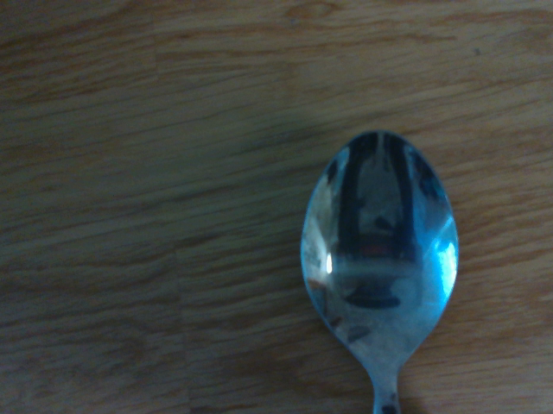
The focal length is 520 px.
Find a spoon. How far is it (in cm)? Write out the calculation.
Position in the image: (381, 243)
Edges: (303, 272), (455, 272)
Span in pixels = 455 - 303 = 152 px
Real span ≈ 4.0 cm
Distance = focal length × real span / span in pixels = 520 × 4.0 / 152 = 13.7 cm
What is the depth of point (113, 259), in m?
0.161
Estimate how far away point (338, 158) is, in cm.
13.9
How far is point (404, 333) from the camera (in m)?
0.138
